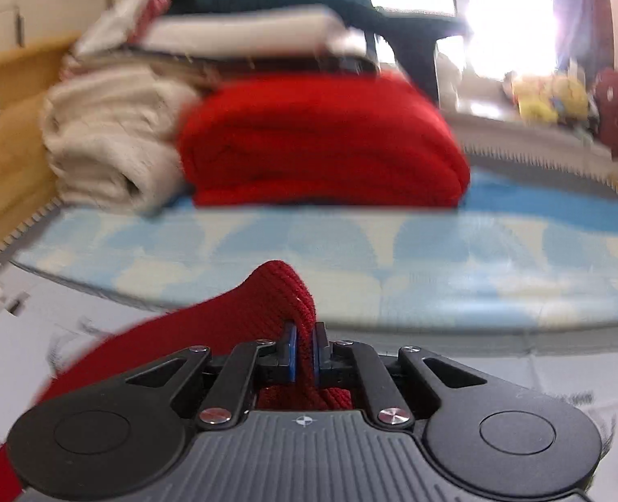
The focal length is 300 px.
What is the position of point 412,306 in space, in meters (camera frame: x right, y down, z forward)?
(0.134, 0.071, 0.373)

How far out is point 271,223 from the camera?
1.862 feet

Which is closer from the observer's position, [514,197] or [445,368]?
[445,368]

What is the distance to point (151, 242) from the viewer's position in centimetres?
55.5

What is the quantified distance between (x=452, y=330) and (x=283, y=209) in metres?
0.392

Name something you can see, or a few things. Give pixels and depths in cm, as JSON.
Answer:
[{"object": "rolled cream knit", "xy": [106, 143], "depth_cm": 57.3}]

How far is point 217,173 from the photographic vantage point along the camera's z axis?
60.0cm

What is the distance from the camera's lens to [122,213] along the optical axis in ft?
2.178

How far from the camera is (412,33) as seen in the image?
51.9 centimetres

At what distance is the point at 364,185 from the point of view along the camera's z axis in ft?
1.809

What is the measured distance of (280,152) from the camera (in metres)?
0.535

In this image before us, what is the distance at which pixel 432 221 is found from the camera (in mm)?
521

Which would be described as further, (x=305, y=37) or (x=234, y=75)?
(x=234, y=75)

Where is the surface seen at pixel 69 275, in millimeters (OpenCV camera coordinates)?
(-487, 47, 476)

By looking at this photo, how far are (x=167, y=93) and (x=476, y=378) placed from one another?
725 millimetres

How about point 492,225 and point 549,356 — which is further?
point 492,225

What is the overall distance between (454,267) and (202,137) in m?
0.504

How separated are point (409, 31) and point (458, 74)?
0.464 m
